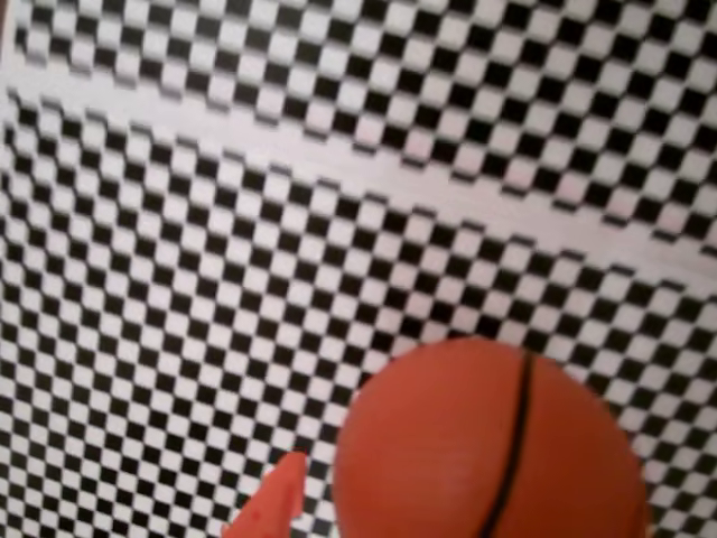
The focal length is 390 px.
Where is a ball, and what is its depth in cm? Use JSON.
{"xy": [486, 448], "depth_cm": 6.2}
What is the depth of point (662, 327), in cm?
10.5
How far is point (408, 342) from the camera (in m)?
0.11
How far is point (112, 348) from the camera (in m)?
0.12
